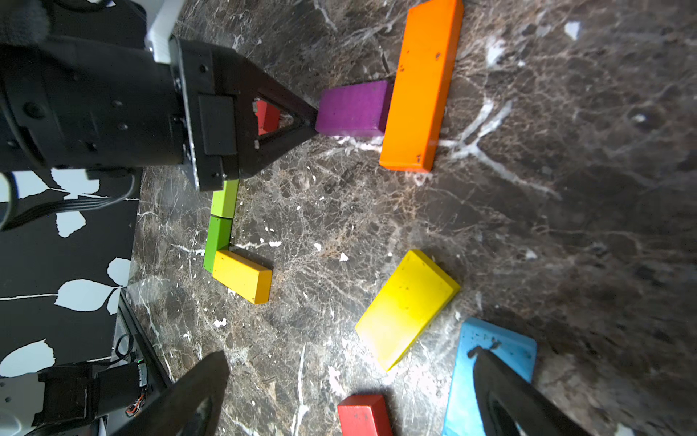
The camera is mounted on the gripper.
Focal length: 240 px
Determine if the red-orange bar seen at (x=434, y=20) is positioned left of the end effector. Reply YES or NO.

NO

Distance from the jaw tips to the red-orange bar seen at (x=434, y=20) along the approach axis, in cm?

10.7 cm

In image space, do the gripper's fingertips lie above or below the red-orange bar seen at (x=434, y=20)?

Below

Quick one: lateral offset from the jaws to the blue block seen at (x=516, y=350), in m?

Right 0.071 m

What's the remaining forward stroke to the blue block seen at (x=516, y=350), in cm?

0.7 cm

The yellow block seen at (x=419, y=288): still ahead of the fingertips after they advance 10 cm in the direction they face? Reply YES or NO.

NO

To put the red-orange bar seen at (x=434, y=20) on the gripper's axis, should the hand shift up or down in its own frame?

Up

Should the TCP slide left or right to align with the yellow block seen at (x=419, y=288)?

Right

